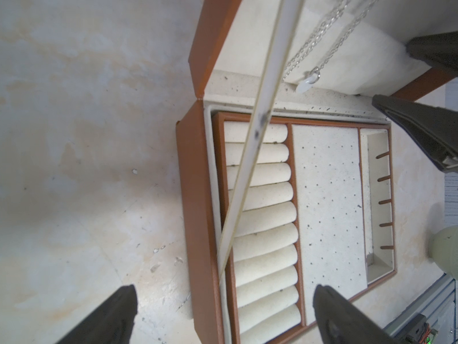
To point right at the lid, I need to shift 12.3 cm to the right and 9.5 cm up.
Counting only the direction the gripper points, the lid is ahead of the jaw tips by 11.6 cm.
